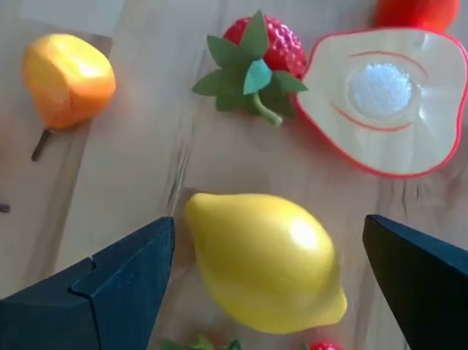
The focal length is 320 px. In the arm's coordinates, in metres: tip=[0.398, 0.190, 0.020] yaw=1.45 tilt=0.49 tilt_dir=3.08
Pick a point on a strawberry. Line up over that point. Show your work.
Strawberry: pixel (254, 50)
Where the gripper would land: (275, 226)
Gap right in the image: about -0.007 m
Gap up in the image: about 0.059 m
Image right, in the arm's axes = (cos(yaw), sin(yaw)) = (cos(1.45), sin(1.45)) = (0.121, 0.993)
Image up, in the arm's axes = (-sin(yaw), cos(yaw)) = (-0.993, 0.121)
Move = gap right * image right + gap up * image up = -0.007 * (0.121, 0.993) + 0.059 * (-0.993, 0.121) = (-0.059, 0.000) m
Goal = tip + move = (0.398, 0.190) + (-0.059, 0.000) = (0.339, 0.190) m
Length of the move = sqrt((-0.059)^2 + 0.000^2) = 0.059 m
Lined up to begin with (within 0.02 m)? 0.059 >= 0.02, so no
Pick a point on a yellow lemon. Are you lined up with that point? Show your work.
Yellow lemon: pixel (266, 260)
Where the gripper would land: (275, 226)
Gap right in the image: about -0.004 m
Gap up in the image: about -0.010 m
Image right, in the arm's axes = (cos(yaw), sin(yaw)) = (cos(1.45), sin(1.45)) = (0.121, 0.993)
Image up, in the arm's axes = (-sin(yaw), cos(yaw)) = (-0.993, 0.121)
Move = gap right * image right + gap up * image up = -0.004 * (0.121, 0.993) + (-0.010) * (-0.993, 0.121) = (0.009, -0.005) m
Goal = tip + move = (0.398, 0.190) + (0.009, -0.005) = (0.407, 0.185) m
Length of the move = sqrt(0.009^2 + (-0.005)^2) = 0.010 m
Lined up (within 0.02 m)? 0.010 < 0.02, so yes
